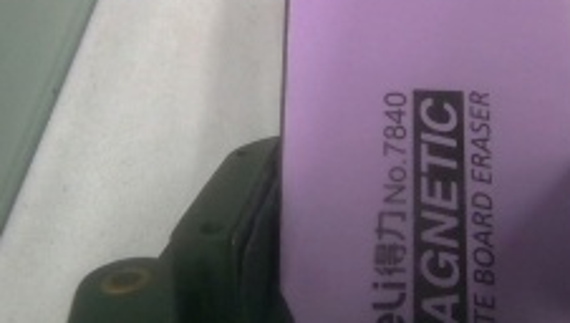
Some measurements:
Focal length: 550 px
Prompt: Please report the distance between the lens and the purple eraser @ (430, 182).
Response: 75 mm

Prompt: Does the spot at pixel (324, 34) lie farther from the camera than the spot at pixel (54, 119)?
Response: No

Prompt: Is the gap between the camera and the spot at pixel (66, 306) smaller than 200 mm?
Response: Yes

Prompt: Check which of the spot at pixel (382, 316) and the spot at pixel (205, 175) is farther from the camera.
Response: The spot at pixel (205, 175)

